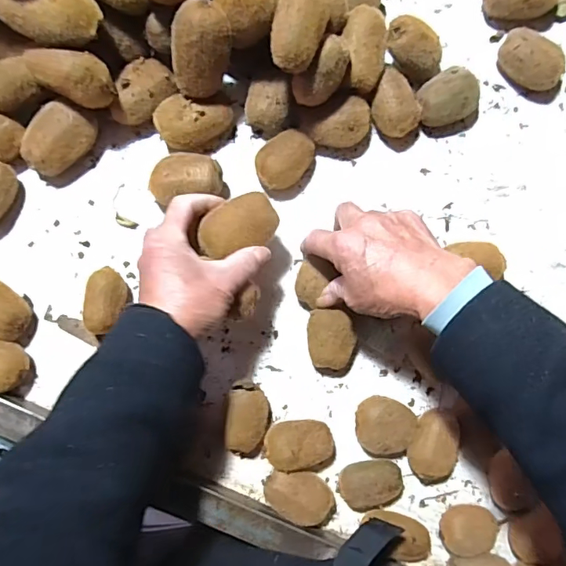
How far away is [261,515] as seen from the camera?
1.436ft

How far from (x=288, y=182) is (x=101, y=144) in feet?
0.64

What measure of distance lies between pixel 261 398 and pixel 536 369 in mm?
245

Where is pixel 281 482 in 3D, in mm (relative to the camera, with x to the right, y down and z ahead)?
(-2, 190, 444)

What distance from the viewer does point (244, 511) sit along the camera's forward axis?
1.424 feet

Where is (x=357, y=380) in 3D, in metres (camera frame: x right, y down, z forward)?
(0.077, 0.101, 0.484)

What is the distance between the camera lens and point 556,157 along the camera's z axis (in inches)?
20.66

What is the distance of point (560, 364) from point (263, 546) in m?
0.30

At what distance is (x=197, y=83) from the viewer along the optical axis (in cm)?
45.4

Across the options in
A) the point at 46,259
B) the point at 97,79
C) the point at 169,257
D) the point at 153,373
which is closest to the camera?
the point at 153,373

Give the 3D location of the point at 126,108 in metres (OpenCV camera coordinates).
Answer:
(-0.149, -0.166, 0.471)

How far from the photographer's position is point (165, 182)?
0.45 m

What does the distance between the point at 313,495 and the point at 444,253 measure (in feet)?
0.83

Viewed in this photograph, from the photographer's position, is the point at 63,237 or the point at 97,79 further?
the point at 63,237

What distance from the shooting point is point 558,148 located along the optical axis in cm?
52.8

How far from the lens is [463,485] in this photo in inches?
18.96

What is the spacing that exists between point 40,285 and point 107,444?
24.5 cm

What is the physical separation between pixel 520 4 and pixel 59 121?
481mm

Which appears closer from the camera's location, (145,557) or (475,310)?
(475,310)

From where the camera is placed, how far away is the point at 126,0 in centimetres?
44.0

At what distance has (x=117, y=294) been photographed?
1.503 ft

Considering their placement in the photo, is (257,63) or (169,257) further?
(257,63)

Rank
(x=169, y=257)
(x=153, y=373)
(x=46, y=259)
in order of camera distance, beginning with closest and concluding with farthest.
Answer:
1. (x=153, y=373)
2. (x=169, y=257)
3. (x=46, y=259)
